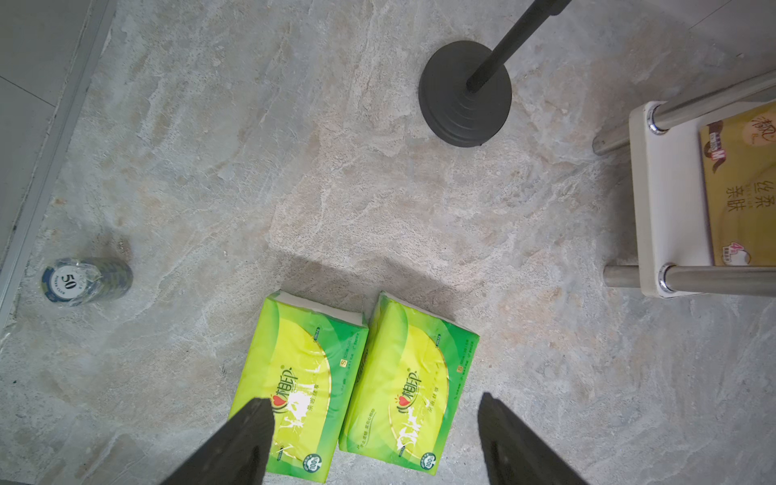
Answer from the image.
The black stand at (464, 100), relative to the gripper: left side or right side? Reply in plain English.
In the photo, the black stand at (464, 100) is found to the right of the gripper.
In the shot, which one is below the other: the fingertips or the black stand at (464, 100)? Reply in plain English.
The fingertips appear below the black stand at (464, 100) in the shot.
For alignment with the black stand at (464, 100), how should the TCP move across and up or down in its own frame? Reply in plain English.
The sideways and vertical offset from the gripper's axis to the black stand at (464, 100) is 3.9 inches to the right and 3.8 inches up.
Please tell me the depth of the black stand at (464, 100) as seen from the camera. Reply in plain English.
In camera coordinates, the black stand at (464, 100) has a depth of 12.1 inches.
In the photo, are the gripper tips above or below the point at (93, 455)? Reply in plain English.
The gripper tips appear above the point at (93, 455) in the photo.
